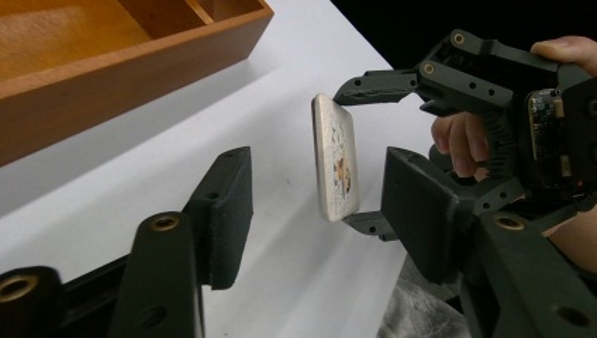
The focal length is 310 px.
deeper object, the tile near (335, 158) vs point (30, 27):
point (30, 27)
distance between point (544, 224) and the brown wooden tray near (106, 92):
227 millimeters
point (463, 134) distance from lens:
196 millimeters
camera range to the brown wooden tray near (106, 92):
157 millimeters
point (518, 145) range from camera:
154 millimeters
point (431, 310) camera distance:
320 millimeters
